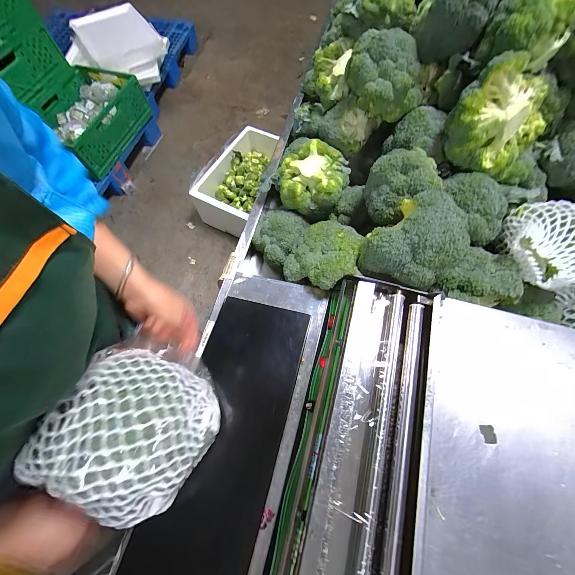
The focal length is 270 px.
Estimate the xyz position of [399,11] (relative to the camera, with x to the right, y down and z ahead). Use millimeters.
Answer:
(201, -494, 481)

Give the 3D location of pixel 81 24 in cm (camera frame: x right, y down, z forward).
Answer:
(-122.2, -155.8, 159.2)

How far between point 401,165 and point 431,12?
0.838ft

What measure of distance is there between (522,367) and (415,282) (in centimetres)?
13.4

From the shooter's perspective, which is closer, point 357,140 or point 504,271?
point 504,271

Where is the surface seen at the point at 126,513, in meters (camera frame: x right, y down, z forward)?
(-0.141, 0.197, 0.234)

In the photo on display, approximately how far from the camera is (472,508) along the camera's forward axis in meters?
0.231

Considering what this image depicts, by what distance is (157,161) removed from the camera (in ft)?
5.791

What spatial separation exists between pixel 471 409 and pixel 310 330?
186 millimetres

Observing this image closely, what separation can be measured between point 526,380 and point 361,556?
8.99 inches

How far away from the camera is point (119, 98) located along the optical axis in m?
1.500

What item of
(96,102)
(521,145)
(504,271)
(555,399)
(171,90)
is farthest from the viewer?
(171,90)

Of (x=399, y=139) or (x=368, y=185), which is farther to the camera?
(x=399, y=139)

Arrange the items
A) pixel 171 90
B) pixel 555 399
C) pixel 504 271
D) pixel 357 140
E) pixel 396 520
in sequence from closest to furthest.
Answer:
1. pixel 396 520
2. pixel 555 399
3. pixel 504 271
4. pixel 357 140
5. pixel 171 90

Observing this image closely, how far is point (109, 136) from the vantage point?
1427 millimetres

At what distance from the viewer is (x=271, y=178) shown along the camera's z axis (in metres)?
0.514

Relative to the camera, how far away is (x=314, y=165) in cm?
44.5

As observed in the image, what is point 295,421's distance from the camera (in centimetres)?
31.2

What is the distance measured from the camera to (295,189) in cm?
43.6

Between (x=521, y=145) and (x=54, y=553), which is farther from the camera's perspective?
(x=521, y=145)

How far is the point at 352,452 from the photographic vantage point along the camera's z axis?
24.7cm

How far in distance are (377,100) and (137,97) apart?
1.738 metres

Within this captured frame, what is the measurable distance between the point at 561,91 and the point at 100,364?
0.758m
